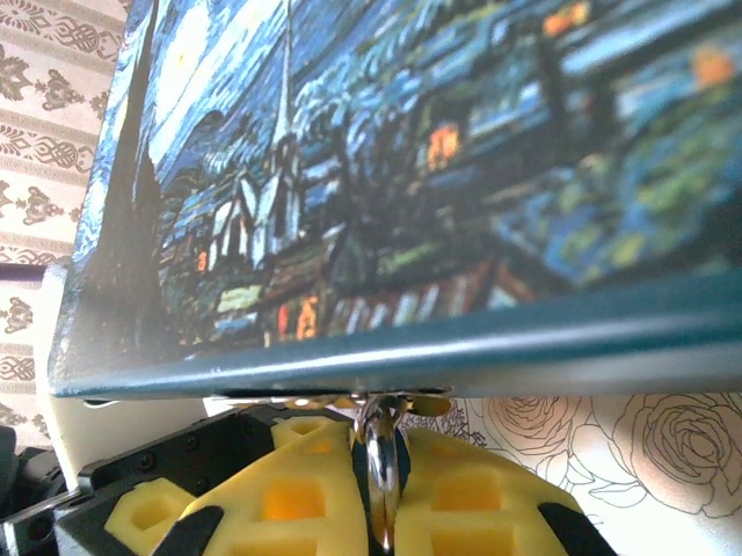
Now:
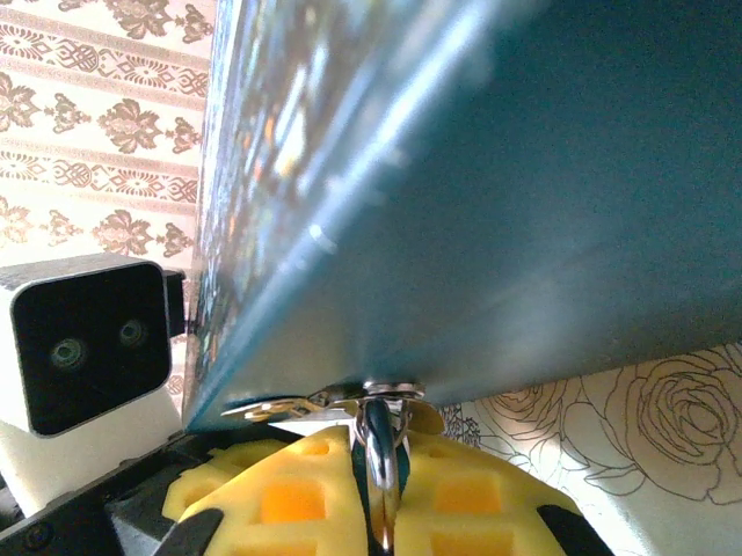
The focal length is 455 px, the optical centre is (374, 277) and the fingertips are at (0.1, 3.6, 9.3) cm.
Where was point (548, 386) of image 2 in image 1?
[560, 407]
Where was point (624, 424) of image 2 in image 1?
[630, 446]
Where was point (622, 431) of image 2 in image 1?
[627, 452]
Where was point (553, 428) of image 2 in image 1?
[562, 445]
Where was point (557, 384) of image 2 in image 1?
[568, 405]
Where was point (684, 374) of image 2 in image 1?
[688, 407]
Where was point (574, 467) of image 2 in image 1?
[580, 481]
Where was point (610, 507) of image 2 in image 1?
[612, 516]
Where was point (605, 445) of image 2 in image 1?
[611, 462]
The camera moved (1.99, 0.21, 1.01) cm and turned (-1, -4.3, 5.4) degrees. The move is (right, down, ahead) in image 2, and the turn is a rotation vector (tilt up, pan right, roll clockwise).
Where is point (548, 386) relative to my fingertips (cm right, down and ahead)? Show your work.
Same point in image 1: (560, 407)
Lens distortion: small
Corrected for the turn = (560, 407) rotated by (1, 4.3, -5.4) degrees = (612, 383)
Disparity in x = 612 - 548 = 64 px
Pixels from centre = 612 - 374 = 238 px
Depth = (focal length × move right - pixels from centre × move ahead) / disparity = (455 × 1.99 - 238 × 1.01) / 64 = (905.45 - 240.38) / 64 = 665.07 / 64 = 10.4 cm
Right of the camera = (x - centre x) × depth / focal length = (548 - 374) × 10.4 / 455 = 4.0 cm
Down from the camera = (y - centre y) × depth / focal length = (386 - 277) × 10.4 / 455 = 2.5 cm
Offset = (right, down, depth) - fingertips = (4.0, 2.5, 10.4) - (0.1, 3.6, 9.3) = (3.9, -1.1, 1.1) cm
If I closed now, would that point be between the fingertips? maybe
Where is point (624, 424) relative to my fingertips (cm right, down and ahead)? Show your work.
Same point in image 1: (630, 446)
Lens distortion: small
Corrected for the turn = (630, 446) rotated by (1, 4.3, -5.4) degrees = (691, 417)
Disparity in x = 691 - 624 = 67 px
Pixels from centre = 691 - 374 = 317 px
Depth = (focal length × move right - pixels from centre × move ahead) / disparity = (455 × 1.99 - 317 × 1.01) / 67 = (905.45 - 320.17) / 67 = 585.28 / 67 = 8.7 cm
Right of the camera = (x - centre x) × depth / focal length = (624 - 374) × 8.7 / 455 = 4.8 cm
Down from the camera = (y - centre y) × depth / focal length = (424 - 277) × 8.7 / 455 = 2.8 cm
Offset = (right, down, depth) - fingertips = (4.8, 2.8, 8.7) - (0.1, 3.6, 9.3) = (4.7, -0.8, -0.6) cm
If I closed now, would that point be between the fingertips? maybe
